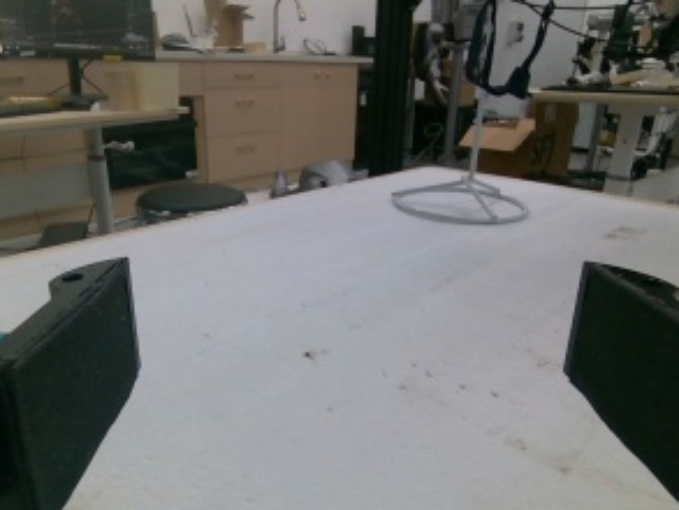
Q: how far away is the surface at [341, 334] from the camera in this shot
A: 27.4 cm
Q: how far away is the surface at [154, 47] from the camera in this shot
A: 182.8 cm
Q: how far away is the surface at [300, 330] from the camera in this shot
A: 27.6 cm
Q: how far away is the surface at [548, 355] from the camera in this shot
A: 26.3 cm
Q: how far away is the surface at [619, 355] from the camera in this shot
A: 8.7 cm
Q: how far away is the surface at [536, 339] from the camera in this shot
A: 27.9 cm
